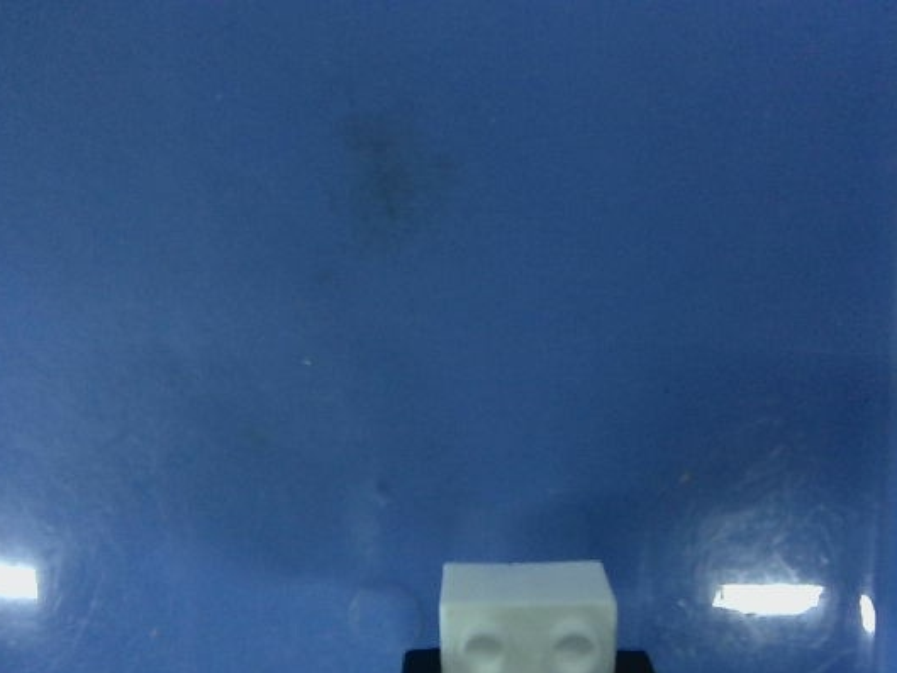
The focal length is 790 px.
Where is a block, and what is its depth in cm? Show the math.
Position in the image: (526, 626)
Edges: (442, 662), (613, 659)
Span in the image = √((613 - 442)² + (662 - 659)²) = 171 px
Real span ≈ 3.0 cm
Depth = focal length × real span / span in the image = 790 × 3.0 / 171 = 13.9 cm
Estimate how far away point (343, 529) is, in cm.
17.7
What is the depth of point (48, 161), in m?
0.168
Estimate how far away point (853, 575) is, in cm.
17.3
